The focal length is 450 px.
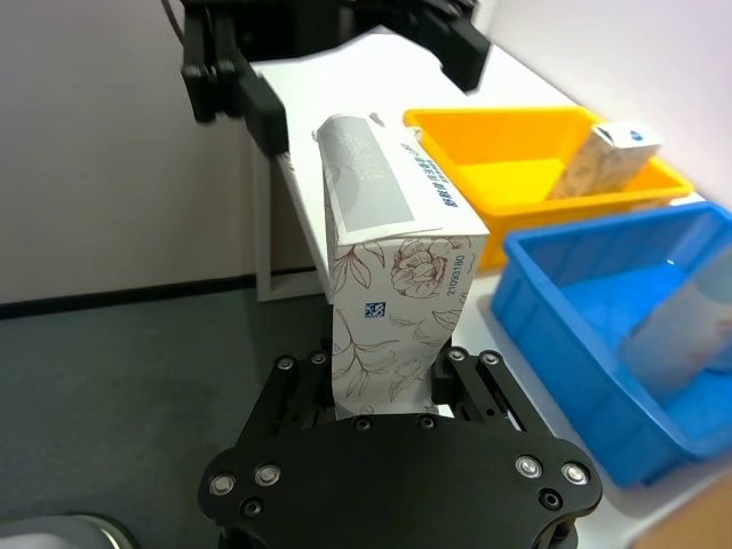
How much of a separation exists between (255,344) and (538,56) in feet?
2.779

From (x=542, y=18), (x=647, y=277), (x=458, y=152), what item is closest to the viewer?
(x=647, y=277)

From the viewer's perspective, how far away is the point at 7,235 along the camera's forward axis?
0.921 m

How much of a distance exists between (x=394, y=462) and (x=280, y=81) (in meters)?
0.682

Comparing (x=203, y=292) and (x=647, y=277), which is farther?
(x=203, y=292)

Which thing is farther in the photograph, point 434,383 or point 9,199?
point 9,199

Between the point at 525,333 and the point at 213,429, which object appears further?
the point at 213,429

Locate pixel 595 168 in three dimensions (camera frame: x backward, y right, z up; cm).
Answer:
(-42.2, 21.5, 9.7)

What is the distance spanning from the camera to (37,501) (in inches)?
31.74

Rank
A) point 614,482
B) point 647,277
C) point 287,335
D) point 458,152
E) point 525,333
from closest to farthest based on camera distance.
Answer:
point 614,482
point 525,333
point 647,277
point 458,152
point 287,335

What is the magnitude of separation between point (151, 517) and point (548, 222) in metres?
0.837

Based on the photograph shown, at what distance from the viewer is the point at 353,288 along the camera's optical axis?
11.9 cm

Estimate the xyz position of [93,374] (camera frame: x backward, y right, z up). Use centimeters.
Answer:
(-99.5, -61.5, -23.1)

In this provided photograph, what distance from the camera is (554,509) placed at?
0.101m

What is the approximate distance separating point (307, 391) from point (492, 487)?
0.062 m

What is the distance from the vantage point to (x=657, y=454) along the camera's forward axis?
9.87 inches

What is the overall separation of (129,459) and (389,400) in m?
0.917

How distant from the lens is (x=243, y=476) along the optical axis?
111 mm

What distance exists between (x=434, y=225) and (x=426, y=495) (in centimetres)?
6.4

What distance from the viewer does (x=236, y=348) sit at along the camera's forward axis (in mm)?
1066

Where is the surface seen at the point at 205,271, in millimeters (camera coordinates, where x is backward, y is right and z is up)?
(-1159, -421, 0)

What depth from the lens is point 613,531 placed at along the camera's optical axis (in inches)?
10.47

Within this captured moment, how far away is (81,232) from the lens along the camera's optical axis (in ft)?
3.182
